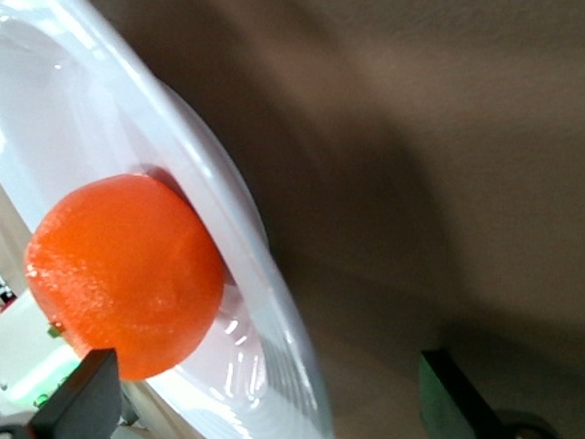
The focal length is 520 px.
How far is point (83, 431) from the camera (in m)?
0.125
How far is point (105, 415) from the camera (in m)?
0.140
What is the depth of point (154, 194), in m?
0.180
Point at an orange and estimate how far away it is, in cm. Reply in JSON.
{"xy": [124, 265], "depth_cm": 16.3}
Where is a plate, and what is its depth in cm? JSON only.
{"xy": [65, 111], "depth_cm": 21.0}
